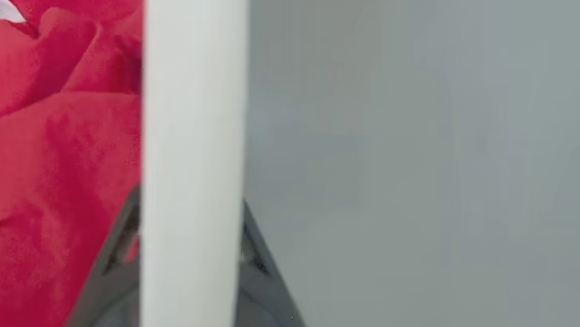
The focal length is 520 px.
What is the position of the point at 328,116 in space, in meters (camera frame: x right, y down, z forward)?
(0.013, -0.017, 0.197)

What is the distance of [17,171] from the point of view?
12.7 cm

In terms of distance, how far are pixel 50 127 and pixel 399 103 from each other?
12.2 centimetres

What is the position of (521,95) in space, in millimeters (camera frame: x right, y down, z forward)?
(76, -23, 196)

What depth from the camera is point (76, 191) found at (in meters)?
0.135

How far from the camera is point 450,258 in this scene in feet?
0.640

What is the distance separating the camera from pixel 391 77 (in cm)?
19.8

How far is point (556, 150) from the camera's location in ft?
0.637

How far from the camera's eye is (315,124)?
19.6 cm

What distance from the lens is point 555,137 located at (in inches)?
7.66

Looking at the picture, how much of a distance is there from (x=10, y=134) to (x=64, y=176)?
0.71 inches

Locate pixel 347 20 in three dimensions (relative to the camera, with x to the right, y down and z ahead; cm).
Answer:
(2.0, -5.1, 19.8)

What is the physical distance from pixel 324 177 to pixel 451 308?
61 mm

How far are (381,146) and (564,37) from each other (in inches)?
2.78

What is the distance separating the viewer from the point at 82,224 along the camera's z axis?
0.135 m

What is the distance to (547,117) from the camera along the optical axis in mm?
195
